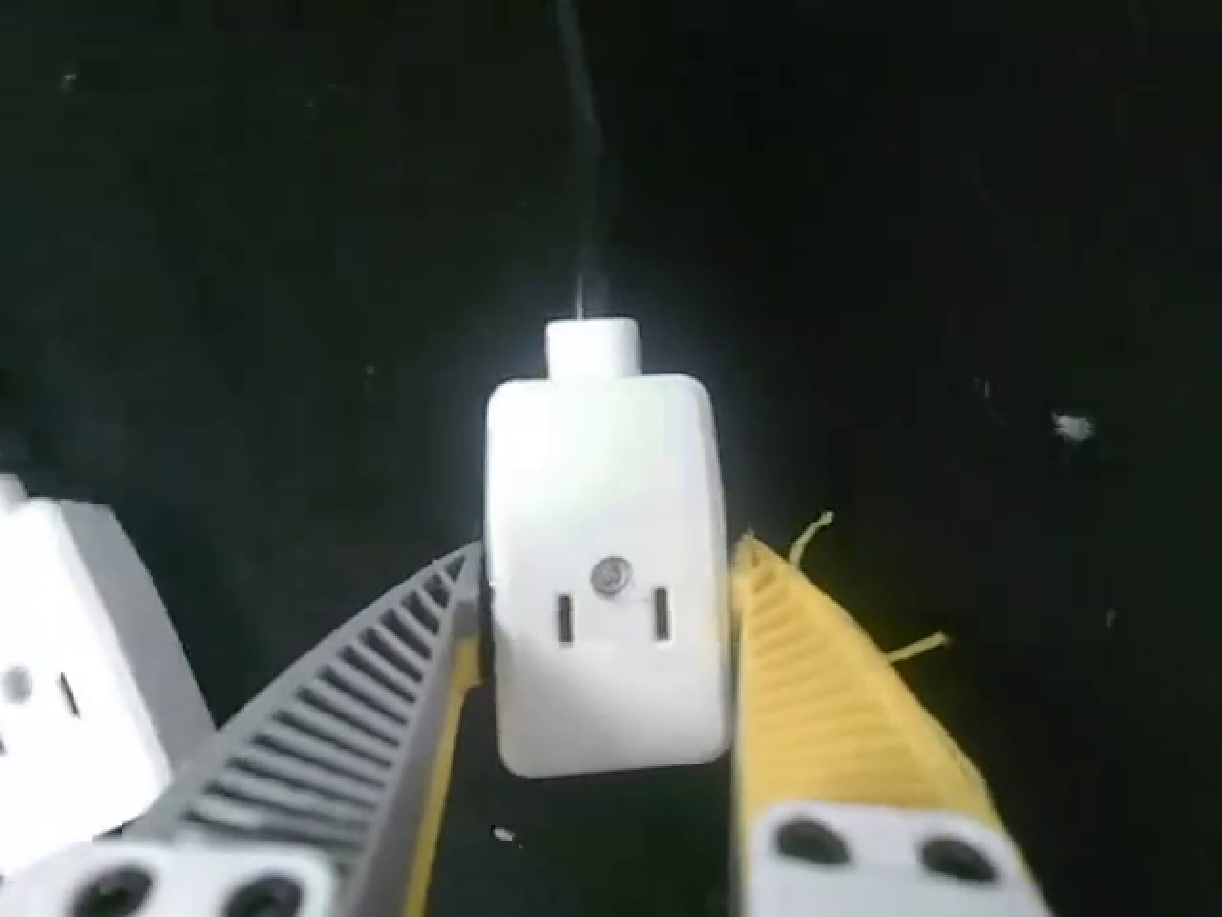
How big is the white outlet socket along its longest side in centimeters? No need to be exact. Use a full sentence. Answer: Tip to tip, the white outlet socket measures about 6cm.
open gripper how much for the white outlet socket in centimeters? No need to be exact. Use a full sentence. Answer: The real width of the white outlet socket is roughly 3cm.
